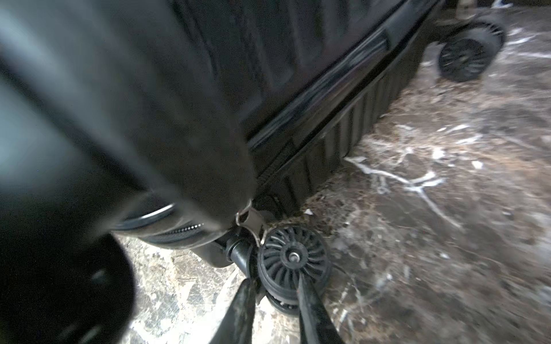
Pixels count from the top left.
> How far is the wheel at (x=469, y=50) from where the fingertips are? Use meters.
around 0.316 m
